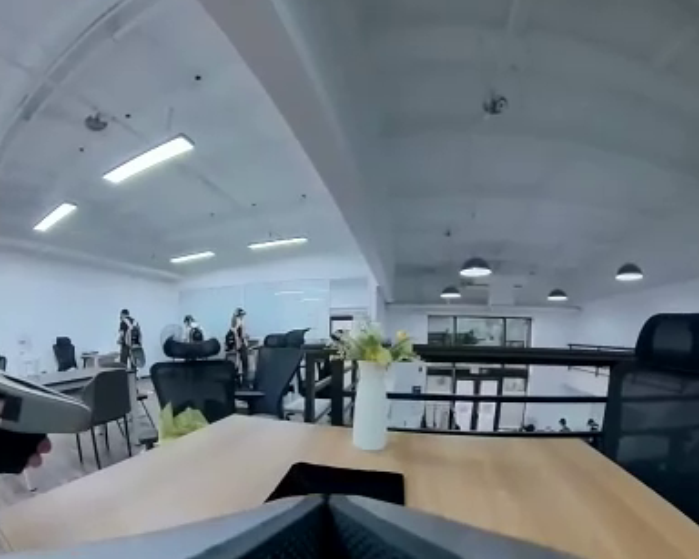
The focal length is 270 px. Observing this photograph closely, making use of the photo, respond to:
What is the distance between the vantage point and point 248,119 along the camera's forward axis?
10.069 ft

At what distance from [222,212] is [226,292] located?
70.32 inches

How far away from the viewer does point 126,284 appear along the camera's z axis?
499.0cm

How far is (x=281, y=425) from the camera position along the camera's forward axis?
2.579ft

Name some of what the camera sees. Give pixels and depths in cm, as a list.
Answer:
- bag (339, 483): 42.9 cm

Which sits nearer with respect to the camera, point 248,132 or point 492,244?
point 248,132

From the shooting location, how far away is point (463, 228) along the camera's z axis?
5.21 meters

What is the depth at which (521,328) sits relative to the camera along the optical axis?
597.6cm

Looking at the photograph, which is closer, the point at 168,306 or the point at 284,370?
the point at 284,370

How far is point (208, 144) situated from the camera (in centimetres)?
333.7

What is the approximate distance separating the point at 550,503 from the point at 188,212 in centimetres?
577.5

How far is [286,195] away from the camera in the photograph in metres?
4.70

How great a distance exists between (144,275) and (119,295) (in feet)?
2.64

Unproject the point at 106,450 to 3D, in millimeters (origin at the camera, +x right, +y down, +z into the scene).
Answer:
(-2218, 1388, 1608)

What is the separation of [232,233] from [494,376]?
688.4cm

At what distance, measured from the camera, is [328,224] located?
5606mm

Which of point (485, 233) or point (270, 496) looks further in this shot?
point (485, 233)

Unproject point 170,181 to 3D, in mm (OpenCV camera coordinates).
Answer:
(-2673, -1645, 3835)
